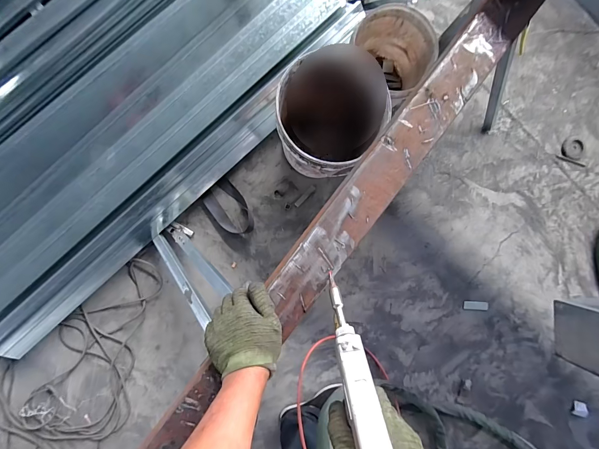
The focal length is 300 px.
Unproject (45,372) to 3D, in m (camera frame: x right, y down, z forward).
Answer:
(-0.924, 0.540, 1.082)

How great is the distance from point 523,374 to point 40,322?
1.803 m

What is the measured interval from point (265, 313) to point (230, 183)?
73.8cm

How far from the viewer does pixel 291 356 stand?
114.7 centimetres

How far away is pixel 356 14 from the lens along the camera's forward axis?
101.6 cm

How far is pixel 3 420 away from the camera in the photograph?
1068mm

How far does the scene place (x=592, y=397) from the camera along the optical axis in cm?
121.8

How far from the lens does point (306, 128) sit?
1.069 m

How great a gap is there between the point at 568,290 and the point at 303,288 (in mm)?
1289

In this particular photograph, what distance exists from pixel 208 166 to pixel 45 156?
0.518 meters

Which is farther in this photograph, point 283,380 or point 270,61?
point 283,380

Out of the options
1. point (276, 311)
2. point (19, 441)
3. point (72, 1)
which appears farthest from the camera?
point (19, 441)

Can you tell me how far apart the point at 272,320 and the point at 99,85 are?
0.998m

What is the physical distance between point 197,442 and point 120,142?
3.241 feet

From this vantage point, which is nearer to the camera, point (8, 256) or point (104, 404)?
point (8, 256)

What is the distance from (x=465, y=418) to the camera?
1181mm

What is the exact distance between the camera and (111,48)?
95.5 cm

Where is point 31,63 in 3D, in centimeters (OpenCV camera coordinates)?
(-83.3, -49.8, 92.2)

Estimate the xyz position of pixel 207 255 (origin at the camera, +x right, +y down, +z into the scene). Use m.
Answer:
(-0.344, 0.117, 1.114)

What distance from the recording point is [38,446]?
42.34 inches

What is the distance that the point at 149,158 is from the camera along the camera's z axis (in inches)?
39.76

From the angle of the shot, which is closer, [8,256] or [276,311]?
[276,311]

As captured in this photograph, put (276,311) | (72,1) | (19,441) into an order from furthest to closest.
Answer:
(19,441)
(72,1)
(276,311)
